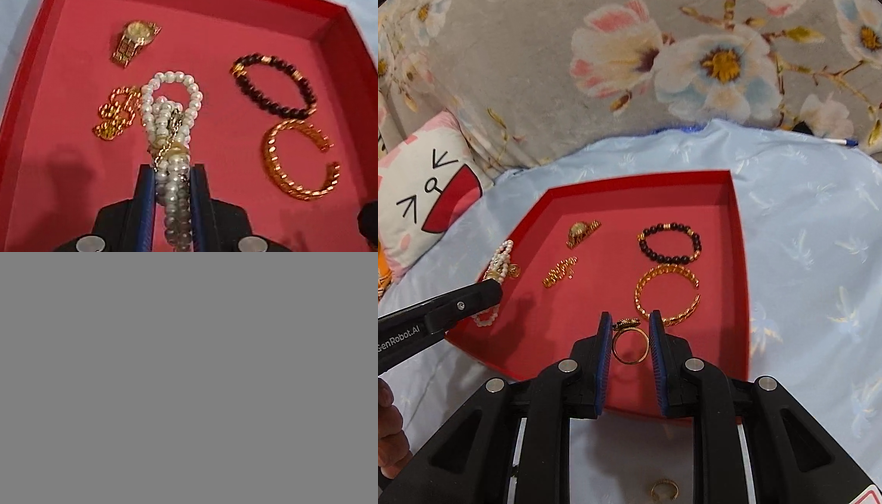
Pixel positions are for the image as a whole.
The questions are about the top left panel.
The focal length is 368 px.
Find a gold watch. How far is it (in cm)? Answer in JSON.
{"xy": [133, 41], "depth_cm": 24.4}
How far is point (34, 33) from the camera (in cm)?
18.6
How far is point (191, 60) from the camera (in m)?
0.269
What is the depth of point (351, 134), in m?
0.265
